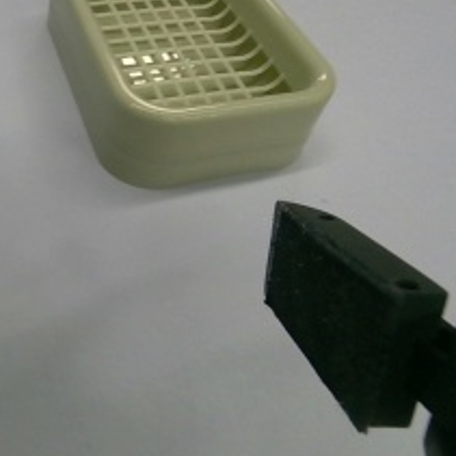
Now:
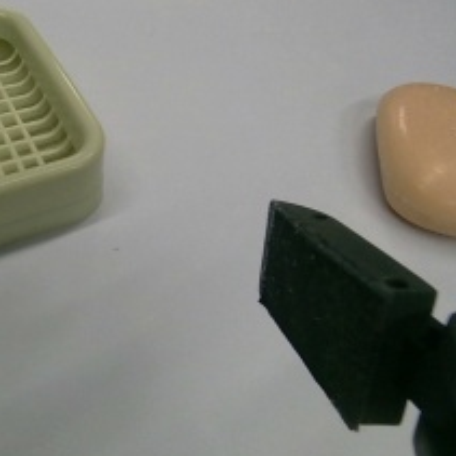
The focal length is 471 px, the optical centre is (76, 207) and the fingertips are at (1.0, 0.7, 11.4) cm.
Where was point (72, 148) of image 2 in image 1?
[286, 86]
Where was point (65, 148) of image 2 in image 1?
[277, 86]
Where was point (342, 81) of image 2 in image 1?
out of view
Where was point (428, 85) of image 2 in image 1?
out of view
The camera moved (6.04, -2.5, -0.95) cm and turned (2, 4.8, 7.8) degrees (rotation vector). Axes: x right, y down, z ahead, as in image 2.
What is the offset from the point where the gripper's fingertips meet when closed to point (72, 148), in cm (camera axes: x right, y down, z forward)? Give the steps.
Match in image 1: (286, 86)
Lens distortion: small
With the camera's turn undone = (286, 86) rotated by (-2, -4.8, -7.8) degrees = (222, 83)
Parallax in x = 222 − 72 = 150 px
Pixels from centre = 222 − 76 = 146 px
Depth = (focal length × move right − pixels from centre × move ahead) / parallax = (471 × 6.04 − 146 × (-0.95)) / 150 = (2844.84 − (-138.7)) / 150 = 2983.54 / 150 = 19.9 cm
Right of the camera = (x − centre x) × depth / focal length = (72 − 76) × 19.9 / 471 = -0.2 cm
Down from the camera = (y − centre y) × depth / focal length = (148 − 207) × 19.9 / 471 = -2.5 cm
Offset = (right, down, depth) − fingertips = (-0.2, -2.5, 19.9) − (1.0, 0.7, 11.4) = (-1.2, -3.2, 8.5) cm
Between the fingers? no
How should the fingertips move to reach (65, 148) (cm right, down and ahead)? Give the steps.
Match in image 1: (277, 86)
Lens distortion: small
With the camera's turn undone = (277, 86) rotated by (-2, -4.8, -7.8) degrees = (214, 84)
Parallax in x = 214 − 65 = 149 px
Pixels from centre = 214 − 76 = 138 px
Depth = (focal length × move right − pixels from centre × move ahead) / parallax = (471 × 6.04 − 138 × (-0.95)) / 149 = (2844.84 − (-131.1)) / 149 = 2975.94 / 149 = 20.0 cm
Right of the camera = (x − centre x) × depth / focal length = (65 − 76) × 20.0 / 471 = -0.5 cm
Down from the camera = (y − centre y) × depth / focal length = (148 − 207) × 20.0 / 471 = -2.5 cm
Offset = (right, down, depth) − fingertips = (-0.5, -2.5, 20.0) − (1.0, 0.7, 11.4) = (-1.5, -3.2, 8.6) cm
Between the fingers? no
